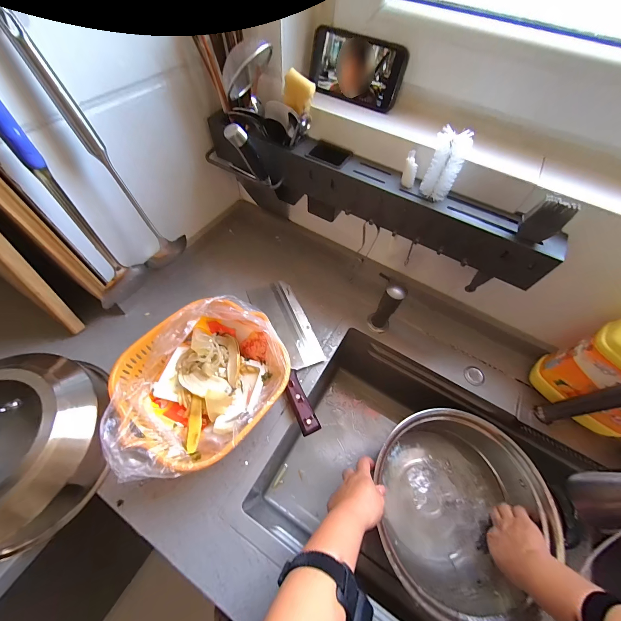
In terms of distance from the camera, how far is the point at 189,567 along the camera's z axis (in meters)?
0.363

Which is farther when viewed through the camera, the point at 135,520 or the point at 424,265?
the point at 424,265

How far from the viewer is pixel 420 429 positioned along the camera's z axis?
645mm

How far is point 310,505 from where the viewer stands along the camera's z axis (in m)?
0.575

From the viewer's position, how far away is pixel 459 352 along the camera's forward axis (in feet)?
1.836

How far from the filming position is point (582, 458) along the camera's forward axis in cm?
48.7

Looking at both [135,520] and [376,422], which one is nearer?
[135,520]

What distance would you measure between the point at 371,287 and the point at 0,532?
0.667m

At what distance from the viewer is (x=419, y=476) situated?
0.584m

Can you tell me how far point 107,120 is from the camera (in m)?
0.359

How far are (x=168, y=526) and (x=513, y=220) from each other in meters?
0.645

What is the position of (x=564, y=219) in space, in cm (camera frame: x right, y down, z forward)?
(30.0, -10.7, 32.7)

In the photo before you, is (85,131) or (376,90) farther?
(376,90)

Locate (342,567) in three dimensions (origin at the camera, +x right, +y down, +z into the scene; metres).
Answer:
(0.034, 0.274, 0.295)

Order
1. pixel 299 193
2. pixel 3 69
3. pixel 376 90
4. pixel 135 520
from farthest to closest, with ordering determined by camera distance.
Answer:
pixel 299 193 → pixel 376 90 → pixel 135 520 → pixel 3 69

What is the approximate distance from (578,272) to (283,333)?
0.493 metres

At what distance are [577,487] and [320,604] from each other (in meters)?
0.269

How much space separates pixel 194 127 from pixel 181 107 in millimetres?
36

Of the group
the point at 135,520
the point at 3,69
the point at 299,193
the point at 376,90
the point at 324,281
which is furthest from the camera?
the point at 324,281

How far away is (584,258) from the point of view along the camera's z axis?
1.340ft

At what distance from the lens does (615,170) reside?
1.277ft

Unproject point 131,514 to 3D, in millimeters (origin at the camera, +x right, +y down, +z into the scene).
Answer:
(-251, 285, 387)

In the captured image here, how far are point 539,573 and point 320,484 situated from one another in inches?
14.41
